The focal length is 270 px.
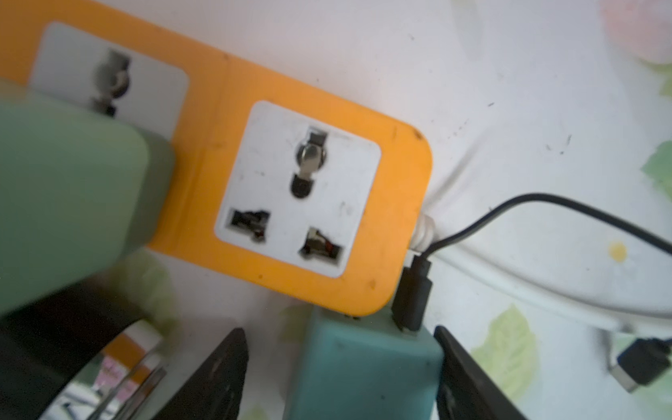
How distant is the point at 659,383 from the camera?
115 mm

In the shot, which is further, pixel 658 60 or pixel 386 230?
pixel 658 60

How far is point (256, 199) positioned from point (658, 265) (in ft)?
0.524

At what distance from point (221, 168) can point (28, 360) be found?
0.064 meters

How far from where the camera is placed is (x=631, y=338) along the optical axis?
0.369 feet

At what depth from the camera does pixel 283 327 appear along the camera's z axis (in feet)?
0.336

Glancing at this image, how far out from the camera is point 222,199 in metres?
0.067

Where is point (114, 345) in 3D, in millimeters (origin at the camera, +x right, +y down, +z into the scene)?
(-60, 34, 77)

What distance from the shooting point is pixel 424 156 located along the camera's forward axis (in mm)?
70

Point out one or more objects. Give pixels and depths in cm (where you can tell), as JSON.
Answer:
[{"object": "black cable", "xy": [589, 212]}, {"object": "orange power strip", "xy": [214, 126], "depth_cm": 6.6}, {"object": "teal adapter", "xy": [364, 374], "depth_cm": 7.3}]

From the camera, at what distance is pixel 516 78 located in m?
0.099

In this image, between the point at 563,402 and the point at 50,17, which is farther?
the point at 563,402

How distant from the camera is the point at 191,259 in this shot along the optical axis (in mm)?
68

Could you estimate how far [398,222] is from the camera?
7.1 cm

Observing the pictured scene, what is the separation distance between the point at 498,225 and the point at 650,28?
3.81 inches

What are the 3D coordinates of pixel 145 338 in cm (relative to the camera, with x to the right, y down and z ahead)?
(-5.7, 3.6, 8.4)

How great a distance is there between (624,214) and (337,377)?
0.416ft
